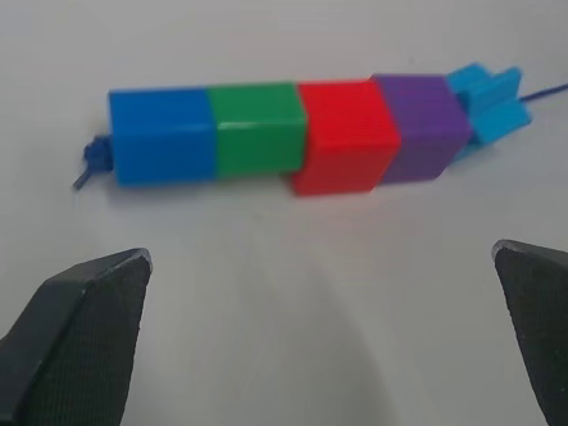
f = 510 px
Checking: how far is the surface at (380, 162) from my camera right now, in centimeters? Around 16.9 centimeters
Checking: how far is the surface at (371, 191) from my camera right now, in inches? Around 7.3 inches
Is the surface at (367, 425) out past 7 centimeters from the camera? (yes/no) Yes
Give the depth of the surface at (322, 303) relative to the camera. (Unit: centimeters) Around 15.8 centimeters
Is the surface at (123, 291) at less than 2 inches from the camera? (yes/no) No
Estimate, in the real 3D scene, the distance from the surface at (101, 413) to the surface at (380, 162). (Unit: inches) Around 4.7 inches
